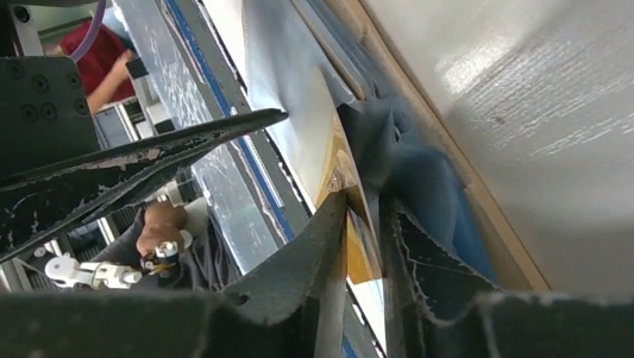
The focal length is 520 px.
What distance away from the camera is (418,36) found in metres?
0.10

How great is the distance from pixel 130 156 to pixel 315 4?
0.07 metres

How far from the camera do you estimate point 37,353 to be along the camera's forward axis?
0.03m

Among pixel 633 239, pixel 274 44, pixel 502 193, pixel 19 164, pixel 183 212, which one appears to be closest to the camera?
pixel 633 239

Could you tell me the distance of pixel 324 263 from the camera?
9.4 cm

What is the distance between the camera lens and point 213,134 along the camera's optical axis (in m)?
0.16

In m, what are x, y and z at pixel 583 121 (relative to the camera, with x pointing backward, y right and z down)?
(-0.074, 0.040, -0.009)

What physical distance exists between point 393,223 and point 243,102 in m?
0.19

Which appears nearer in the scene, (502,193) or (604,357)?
(604,357)

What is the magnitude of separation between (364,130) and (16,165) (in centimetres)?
11.7

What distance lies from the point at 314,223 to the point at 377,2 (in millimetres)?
52

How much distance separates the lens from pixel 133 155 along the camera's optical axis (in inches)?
6.03

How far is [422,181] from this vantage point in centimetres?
11.8

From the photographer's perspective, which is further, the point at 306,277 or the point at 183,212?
the point at 183,212

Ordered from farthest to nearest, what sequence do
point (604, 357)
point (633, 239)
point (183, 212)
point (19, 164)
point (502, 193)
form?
point (183, 212), point (19, 164), point (502, 193), point (633, 239), point (604, 357)

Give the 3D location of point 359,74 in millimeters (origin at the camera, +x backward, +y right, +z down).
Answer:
(-117, 10, -24)

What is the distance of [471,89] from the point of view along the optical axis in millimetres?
96

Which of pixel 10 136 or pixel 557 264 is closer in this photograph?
pixel 557 264

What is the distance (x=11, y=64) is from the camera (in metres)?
0.17

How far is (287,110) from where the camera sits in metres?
0.17

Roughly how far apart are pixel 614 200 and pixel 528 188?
19 millimetres

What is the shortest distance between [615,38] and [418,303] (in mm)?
44

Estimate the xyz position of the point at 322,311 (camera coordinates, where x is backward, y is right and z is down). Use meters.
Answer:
(-0.089, 0.001, 0.022)
